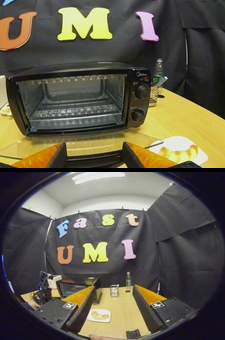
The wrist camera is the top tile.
(1) Compute the depth of the door handle near (90, 160) in camera coordinates. Round it. Say it as you would aloud.
Solution: twelve centimetres
(2) how far between the oven near (77, 97) and the door handle near (90, 160)
Round it. Say it as you would aloud.
Solution: thirty-one centimetres
(3) Can you measure the point at (43, 48) to the point at (108, 129)? Round it. Say it as you would aloud.
Solution: fifty-eight centimetres
(4) Which lies at the greater depth: the point at (43, 48) or the point at (108, 129)?
Solution: the point at (43, 48)
(5) How long would a straight line from the point at (106, 20) to the point at (180, 159) be? Round it. Say it as you would aloud.
Solution: eighty centimetres
